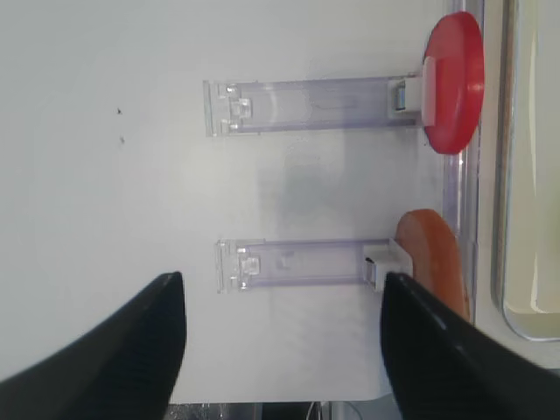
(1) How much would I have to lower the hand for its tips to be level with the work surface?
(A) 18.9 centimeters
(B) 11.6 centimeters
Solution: A
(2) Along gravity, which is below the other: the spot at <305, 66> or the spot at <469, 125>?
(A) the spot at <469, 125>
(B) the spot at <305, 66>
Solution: B
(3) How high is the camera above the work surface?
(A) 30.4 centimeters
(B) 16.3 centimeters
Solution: A
